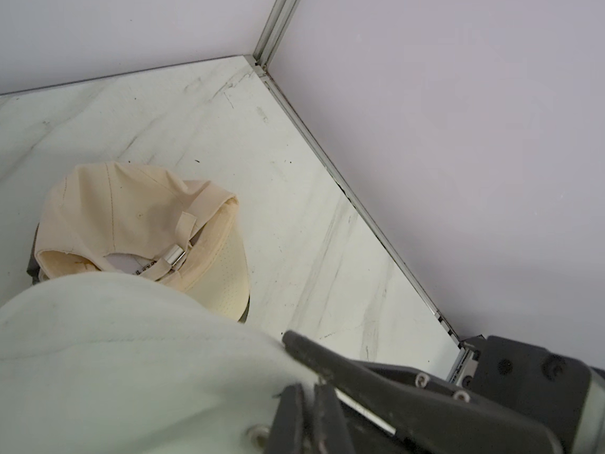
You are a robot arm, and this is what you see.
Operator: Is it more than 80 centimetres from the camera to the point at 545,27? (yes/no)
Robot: no
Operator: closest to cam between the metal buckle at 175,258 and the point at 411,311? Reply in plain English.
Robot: The metal buckle at 175,258 is closer to the camera.
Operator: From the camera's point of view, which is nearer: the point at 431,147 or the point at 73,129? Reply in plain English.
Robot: The point at 73,129, it seems.
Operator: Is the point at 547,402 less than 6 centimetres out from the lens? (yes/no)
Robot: no
